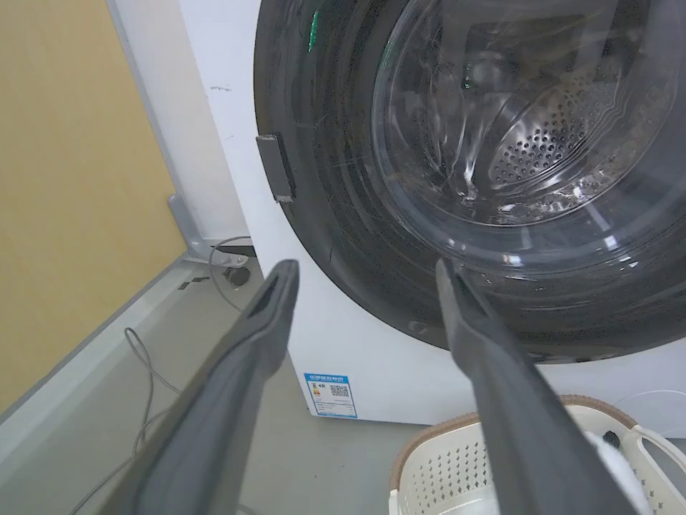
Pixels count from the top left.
The depth at the point at 609,40 is 10.1 inches.
The point at 333,51 lies at roughly 10.6 inches from the camera.
Measured from the camera, the point at 82,129 is 29.9 inches away.
The distance from the point at 82,129 to the point at 609,40 is 36.5 inches.
The point at 623,341 lies at a distance from the point at 333,51 of about 15.0 inches.
The distance from the camera to the point at 646,162 is 11.8 inches.
From the point at 122,21 to the point at 646,162 it is 41.2 inches.
